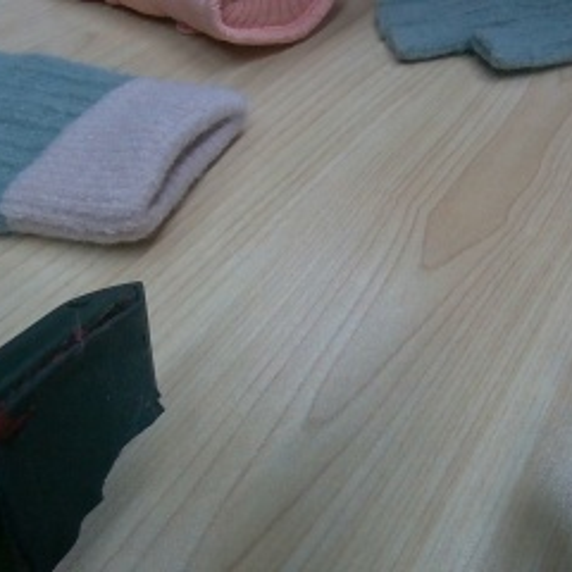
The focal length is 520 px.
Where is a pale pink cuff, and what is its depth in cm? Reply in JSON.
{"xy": [98, 191], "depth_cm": 16.1}
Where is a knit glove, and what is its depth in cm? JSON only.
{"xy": [46, 146], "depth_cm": 18.2}
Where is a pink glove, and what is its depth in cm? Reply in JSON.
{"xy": [291, 25], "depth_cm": 24.6}
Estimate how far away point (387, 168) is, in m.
0.189
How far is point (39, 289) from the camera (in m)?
0.155
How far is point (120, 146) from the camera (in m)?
0.172
